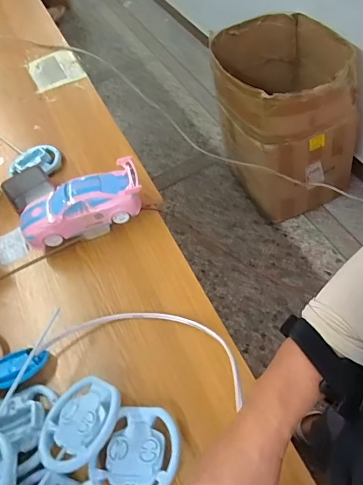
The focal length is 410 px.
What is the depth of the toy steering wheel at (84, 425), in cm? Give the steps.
Endpoints: (107, 382), (49, 470)
Actual size ≈ 12.7 cm
Size in the image = √((107 − 49)² + (470 − 382)²) = 105 px
Distance = focal length × actual size ÷ size in the image = 410 × 12.7 ÷ 105 = 49.6 cm
